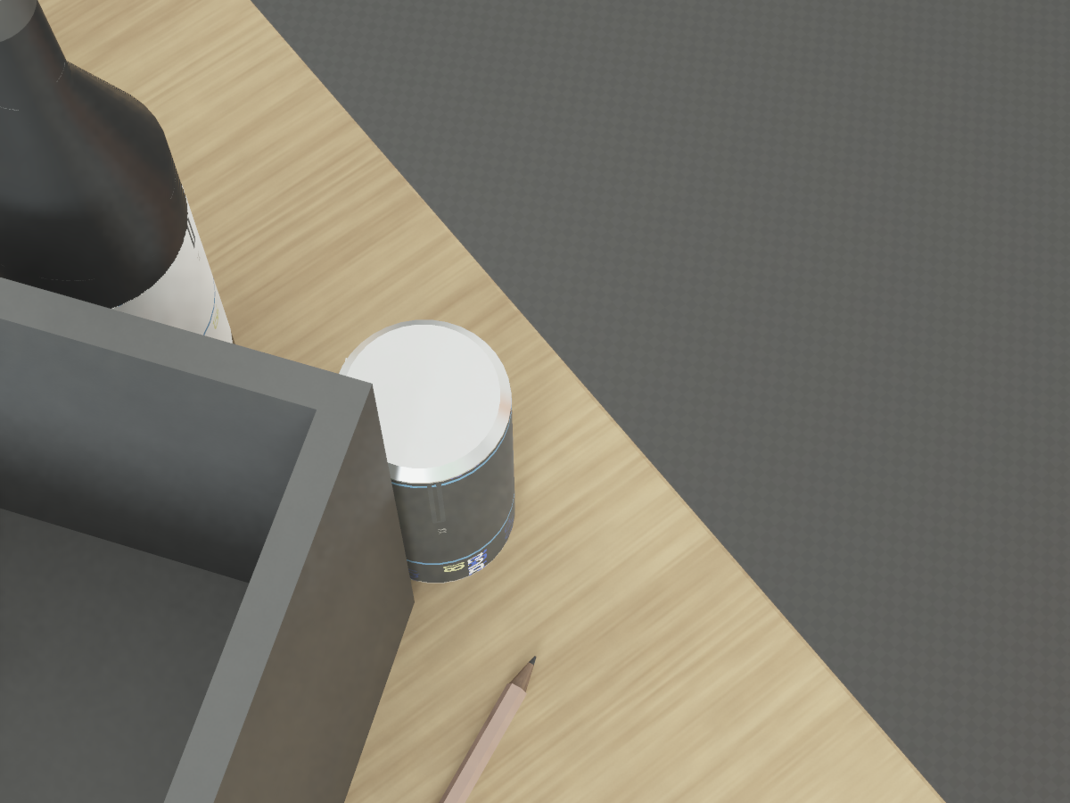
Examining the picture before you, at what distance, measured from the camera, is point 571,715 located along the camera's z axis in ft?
2.548

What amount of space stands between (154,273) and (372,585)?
0.448ft

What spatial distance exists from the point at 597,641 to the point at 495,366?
0.477 feet

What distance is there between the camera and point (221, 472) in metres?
0.676

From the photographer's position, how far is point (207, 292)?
2.430 ft

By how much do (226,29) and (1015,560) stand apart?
1.099 m

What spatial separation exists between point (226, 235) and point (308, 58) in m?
1.177

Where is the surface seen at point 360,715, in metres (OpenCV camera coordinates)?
(-0.068, 0.122, 0.743)

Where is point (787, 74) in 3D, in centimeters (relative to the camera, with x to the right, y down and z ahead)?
(26.4, -34.2, 199.5)

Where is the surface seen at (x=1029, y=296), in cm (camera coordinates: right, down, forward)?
(48.9, -10.4, 188.9)

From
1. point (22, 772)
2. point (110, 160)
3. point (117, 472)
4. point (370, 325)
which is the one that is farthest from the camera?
point (370, 325)

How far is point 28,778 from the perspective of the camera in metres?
0.763

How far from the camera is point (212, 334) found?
0.760 m

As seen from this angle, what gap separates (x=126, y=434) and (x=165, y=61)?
0.962 ft

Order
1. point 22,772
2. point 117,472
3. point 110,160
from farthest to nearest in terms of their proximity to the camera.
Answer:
point 22,772 → point 117,472 → point 110,160

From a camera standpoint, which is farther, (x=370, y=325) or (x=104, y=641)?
(x=370, y=325)

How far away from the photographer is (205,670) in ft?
2.563

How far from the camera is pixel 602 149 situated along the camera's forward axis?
1.959 meters

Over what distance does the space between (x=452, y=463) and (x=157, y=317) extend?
0.405 feet

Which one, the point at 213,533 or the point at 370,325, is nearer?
the point at 213,533

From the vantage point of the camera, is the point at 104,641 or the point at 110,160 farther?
the point at 104,641

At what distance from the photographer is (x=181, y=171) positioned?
88.1 centimetres

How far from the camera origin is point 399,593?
75.2 centimetres
